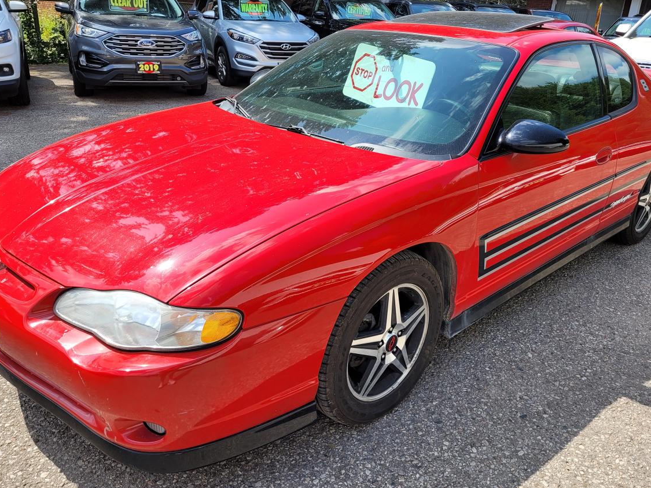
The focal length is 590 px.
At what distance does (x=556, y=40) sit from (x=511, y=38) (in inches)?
13.0

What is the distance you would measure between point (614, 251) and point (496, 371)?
2.17 metres

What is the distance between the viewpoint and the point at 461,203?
2530 millimetres

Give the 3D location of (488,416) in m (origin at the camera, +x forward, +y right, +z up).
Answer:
(2.63, 0.72, -0.76)

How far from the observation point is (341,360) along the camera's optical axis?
220cm

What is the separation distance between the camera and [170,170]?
8.07 ft

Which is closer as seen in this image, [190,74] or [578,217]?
[578,217]

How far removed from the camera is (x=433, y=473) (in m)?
2.29

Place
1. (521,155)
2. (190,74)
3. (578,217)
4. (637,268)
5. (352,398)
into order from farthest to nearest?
(190,74) → (637,268) → (578,217) → (521,155) → (352,398)

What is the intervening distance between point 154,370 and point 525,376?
1923mm

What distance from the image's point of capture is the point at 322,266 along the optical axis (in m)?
2.01

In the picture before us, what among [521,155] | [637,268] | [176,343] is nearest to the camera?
[176,343]

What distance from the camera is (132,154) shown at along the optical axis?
267 cm

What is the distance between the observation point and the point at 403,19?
3.66m

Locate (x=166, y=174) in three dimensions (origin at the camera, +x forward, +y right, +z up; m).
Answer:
(2.42, -0.65, 0.29)

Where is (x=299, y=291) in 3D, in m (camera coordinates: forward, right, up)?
(1.97, -0.09, -0.16)

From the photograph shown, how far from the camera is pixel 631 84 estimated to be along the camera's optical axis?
12.8 feet

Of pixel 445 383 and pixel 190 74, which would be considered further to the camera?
pixel 190 74

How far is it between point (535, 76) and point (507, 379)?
1.54 meters

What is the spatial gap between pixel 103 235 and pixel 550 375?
2.20m

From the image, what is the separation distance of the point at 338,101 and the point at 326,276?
1323 mm

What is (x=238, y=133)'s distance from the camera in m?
2.88

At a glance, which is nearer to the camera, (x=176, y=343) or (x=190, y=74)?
(x=176, y=343)
